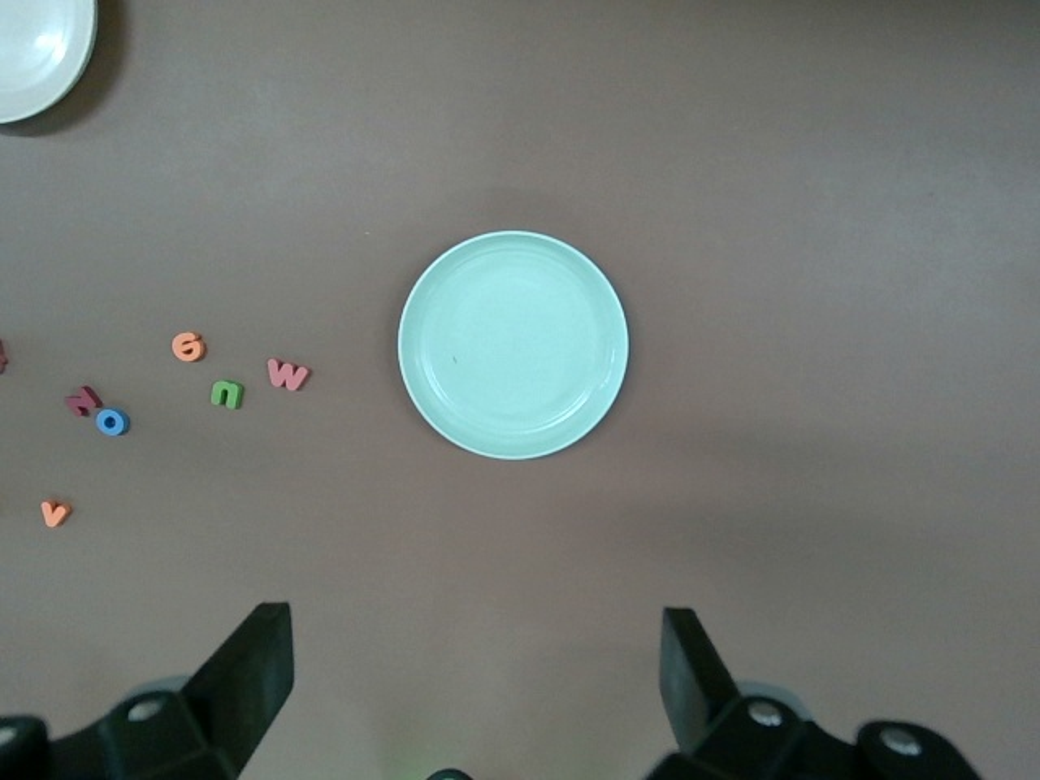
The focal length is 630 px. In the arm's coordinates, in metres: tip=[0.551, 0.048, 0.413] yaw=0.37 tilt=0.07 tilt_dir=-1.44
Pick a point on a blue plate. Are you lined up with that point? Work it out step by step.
Blue plate: at (514, 333)
Where the gripper would land: (514, 375)
Error right in the picture ≈ 0.001 m
Error up in the picture ≈ 0.037 m
Picture right, in the arm's axes = (cos(yaw), sin(yaw)) = (cos(0.37), sin(0.37)) = (0.932, 0.362)
Picture up, in the arm's axes = (-sin(yaw), cos(yaw)) = (-0.362, 0.932)
Move = error right × picture right + error up × picture up = 0.001 × (0.932, 0.362) + 0.037 × (-0.362, 0.932) = (-0.012, 0.035) m
New position = tip + move = (0.551, 0.048) + (-0.012, 0.035) = (0.539, 0.083) m
Distance to move = √((-0.012)² + 0.035²) = 0.037 m
Lined up (within 0.02 m)? 0.037 ≥ 0.02, so no
